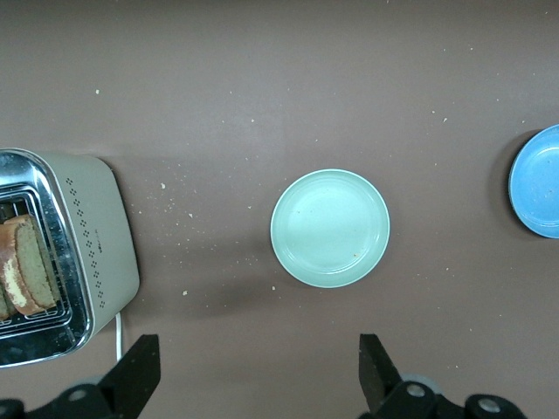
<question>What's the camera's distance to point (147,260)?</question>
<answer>Depth: 0.566 m.</answer>
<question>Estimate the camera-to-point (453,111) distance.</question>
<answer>Estimated at 0.569 m.</answer>
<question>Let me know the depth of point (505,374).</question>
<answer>About 0.636 m from the camera.</answer>
